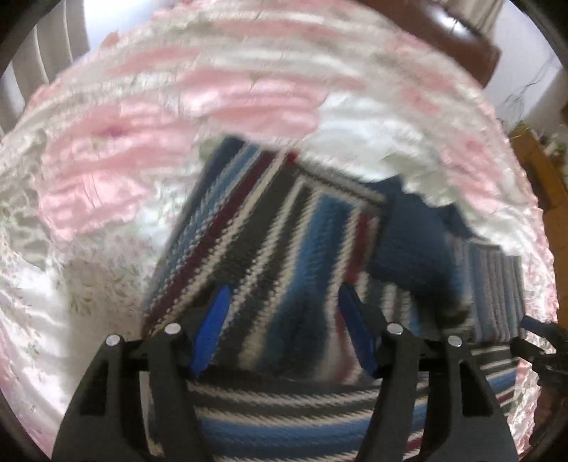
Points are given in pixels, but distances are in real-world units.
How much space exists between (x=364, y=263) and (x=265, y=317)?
9.5cm

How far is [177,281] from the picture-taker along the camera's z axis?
0.132 meters

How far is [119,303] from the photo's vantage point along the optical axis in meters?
0.115

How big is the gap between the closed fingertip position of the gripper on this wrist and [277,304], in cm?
1.7

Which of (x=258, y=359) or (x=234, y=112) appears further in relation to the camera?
(x=234, y=112)

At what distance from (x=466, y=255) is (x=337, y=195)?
0.696ft

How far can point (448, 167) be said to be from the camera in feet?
0.988

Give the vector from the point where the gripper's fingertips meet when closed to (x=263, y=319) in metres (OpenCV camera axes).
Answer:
(-0.014, 0.020, 0.003)

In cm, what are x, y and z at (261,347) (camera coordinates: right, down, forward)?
(-1.5, 7.1, 12.5)

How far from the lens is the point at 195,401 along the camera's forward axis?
0.321 feet

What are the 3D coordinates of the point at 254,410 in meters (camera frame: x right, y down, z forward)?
(-0.019, 0.112, 0.104)

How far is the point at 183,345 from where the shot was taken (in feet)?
0.220

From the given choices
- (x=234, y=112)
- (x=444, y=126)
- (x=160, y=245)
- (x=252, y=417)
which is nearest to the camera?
(x=252, y=417)

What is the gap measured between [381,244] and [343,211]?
0.153 feet

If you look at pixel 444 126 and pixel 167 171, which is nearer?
pixel 167 171

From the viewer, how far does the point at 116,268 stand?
0.406ft

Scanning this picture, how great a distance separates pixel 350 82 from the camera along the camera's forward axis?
32.9 centimetres

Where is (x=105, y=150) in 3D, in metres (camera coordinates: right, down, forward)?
(-0.181, -0.085, 0.153)

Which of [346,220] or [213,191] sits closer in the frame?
[213,191]

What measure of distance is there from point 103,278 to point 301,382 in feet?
0.518

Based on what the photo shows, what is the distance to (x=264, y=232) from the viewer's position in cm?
16.3

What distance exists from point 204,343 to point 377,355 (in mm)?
67

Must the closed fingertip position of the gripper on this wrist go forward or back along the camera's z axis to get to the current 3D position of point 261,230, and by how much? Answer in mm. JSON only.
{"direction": "forward", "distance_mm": 33}

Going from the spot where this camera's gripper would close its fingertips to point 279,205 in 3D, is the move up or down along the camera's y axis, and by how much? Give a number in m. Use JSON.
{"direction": "up", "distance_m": 0.058}

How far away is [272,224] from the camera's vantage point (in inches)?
6.62

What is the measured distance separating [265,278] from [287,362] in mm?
60

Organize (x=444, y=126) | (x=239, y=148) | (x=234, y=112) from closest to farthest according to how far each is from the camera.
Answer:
(x=239, y=148) → (x=234, y=112) → (x=444, y=126)
